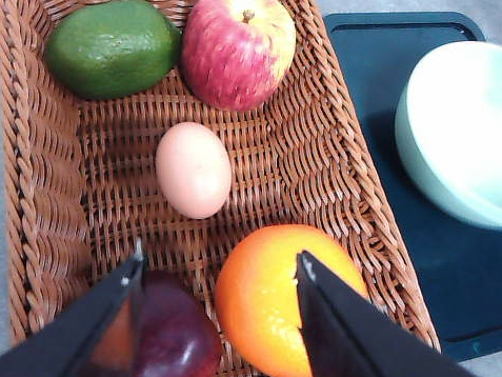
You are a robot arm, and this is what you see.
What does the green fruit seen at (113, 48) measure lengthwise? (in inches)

3.2 in.

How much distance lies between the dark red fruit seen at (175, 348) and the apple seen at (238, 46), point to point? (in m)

0.162 m.

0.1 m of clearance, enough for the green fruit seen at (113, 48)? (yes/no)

Yes.

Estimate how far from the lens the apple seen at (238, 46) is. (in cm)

27.4 cm.

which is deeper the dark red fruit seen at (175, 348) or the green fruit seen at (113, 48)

The green fruit.

